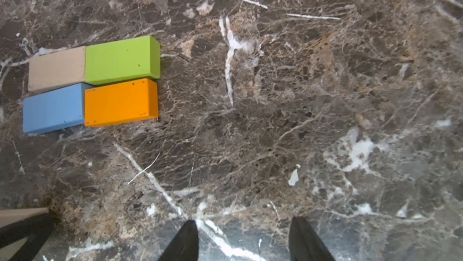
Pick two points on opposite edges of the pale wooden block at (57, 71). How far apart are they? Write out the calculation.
Real size ≈ 3.1 cm
Edges: (53, 52), (61, 87)
Size in pixels = sqrt((61 - 53)^2 + (87 - 52)^2) = 36 px
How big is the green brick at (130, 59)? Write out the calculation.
Real size ≈ 6.4 cm
Edges: (85, 64), (159, 56)
Size in pixels = sqrt((159 - 85)^2 + (64 - 56)^2) = 74 px
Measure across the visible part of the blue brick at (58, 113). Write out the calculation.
Real size ≈ 3.1 cm
Edges: (53, 90), (62, 128)
Size in pixels = sqrt((62 - 53)^2 + (128 - 90)^2) = 39 px
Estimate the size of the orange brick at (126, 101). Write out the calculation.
Real size ≈ 6.1 cm
Edges: (85, 108), (157, 97)
Size in pixels = sqrt((157 - 85)^2 + (108 - 97)^2) = 73 px
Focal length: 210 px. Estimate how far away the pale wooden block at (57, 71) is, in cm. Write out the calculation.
Depth = focal length * real size / size in pixels = 210 * 3.1 / 36 = 18.1 cm
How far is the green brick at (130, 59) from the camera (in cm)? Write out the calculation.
Depth = focal length * real size / size in pixels = 210 * 6.4 / 74 = 18.2 cm
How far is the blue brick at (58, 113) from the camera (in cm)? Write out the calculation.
Depth = focal length * real size / size in pixels = 210 * 3.1 / 39 = 16.7 cm
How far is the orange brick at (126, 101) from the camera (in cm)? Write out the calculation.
Depth = focal length * real size / size in pixels = 210 * 6.1 / 73 = 17.5 cm
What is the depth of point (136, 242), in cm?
16.5
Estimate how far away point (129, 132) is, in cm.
17.8
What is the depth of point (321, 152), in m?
0.149
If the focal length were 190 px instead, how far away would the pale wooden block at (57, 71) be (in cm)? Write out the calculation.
Depth = focal length * real size / size in pixels = 190 * 3.1 / 36 = 16.4 cm
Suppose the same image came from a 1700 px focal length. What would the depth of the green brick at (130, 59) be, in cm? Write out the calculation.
Depth = focal length * real size / size in pixels = 1700 * 6.4 / 74 = 147.0 cm
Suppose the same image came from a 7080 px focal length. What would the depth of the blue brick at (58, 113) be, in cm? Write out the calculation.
Depth = focal length * real size / size in pixels = 7080 * 3.1 / 39 = 562.8 cm
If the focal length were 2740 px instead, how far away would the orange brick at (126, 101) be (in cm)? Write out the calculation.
Depth = focal length * real size / size in pixels = 2740 * 6.1 / 73 = 229.0 cm
